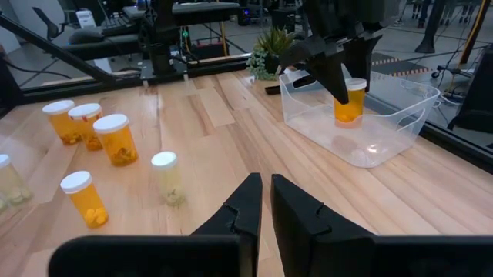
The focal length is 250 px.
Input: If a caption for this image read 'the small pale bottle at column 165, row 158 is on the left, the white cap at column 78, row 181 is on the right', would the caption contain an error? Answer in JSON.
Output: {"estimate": "yes"}
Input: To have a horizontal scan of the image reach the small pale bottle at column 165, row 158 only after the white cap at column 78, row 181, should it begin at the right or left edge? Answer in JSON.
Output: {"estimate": "left"}
